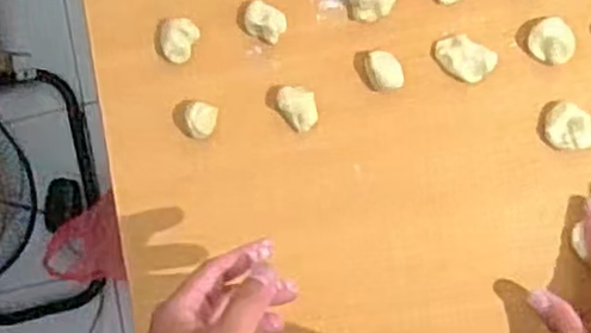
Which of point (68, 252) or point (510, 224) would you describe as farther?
point (68, 252)

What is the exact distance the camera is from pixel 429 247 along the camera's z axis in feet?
2.133

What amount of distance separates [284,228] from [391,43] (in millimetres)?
176

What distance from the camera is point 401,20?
66.0 cm

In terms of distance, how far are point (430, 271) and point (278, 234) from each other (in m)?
0.127

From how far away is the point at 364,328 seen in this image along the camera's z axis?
645 millimetres

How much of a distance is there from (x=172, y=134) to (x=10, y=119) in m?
0.984

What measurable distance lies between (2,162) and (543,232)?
1.030 m

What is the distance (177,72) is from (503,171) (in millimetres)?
282

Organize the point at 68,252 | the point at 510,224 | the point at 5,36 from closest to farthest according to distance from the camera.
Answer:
1. the point at 510,224
2. the point at 68,252
3. the point at 5,36

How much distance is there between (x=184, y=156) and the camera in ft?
2.210

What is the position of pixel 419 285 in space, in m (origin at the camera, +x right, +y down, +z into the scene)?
(0.100, 0.097, 0.647)

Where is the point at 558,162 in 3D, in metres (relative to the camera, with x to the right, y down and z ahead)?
(0.208, -0.003, 0.631)

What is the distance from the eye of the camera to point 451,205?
649mm

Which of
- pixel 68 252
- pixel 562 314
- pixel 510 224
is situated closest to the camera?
pixel 562 314

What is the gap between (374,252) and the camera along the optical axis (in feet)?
2.148

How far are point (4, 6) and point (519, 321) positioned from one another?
4.166 feet

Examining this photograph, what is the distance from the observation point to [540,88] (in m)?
0.634

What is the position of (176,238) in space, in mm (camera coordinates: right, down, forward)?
(-97, 59, 659)

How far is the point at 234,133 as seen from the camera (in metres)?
0.676

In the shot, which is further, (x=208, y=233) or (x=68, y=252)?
(x=68, y=252)

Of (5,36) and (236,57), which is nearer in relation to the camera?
(236,57)

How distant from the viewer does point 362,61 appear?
663mm
